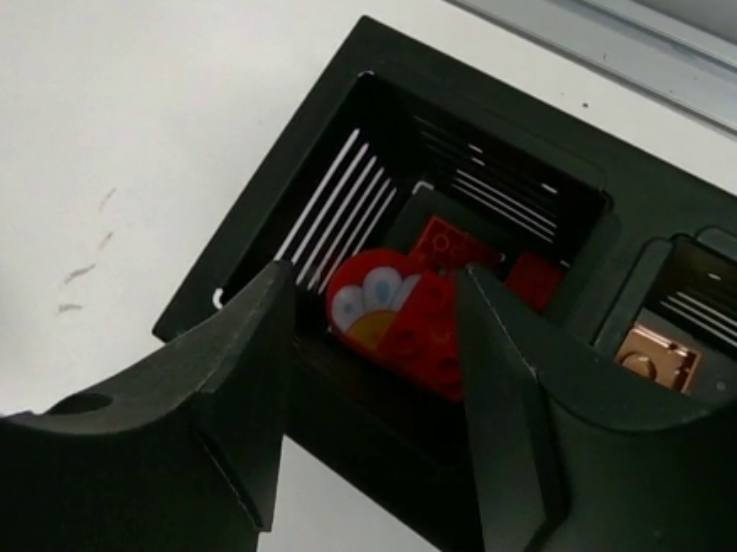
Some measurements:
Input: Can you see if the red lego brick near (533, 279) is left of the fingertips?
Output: no
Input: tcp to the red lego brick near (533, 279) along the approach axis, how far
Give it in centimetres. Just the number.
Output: 5.8
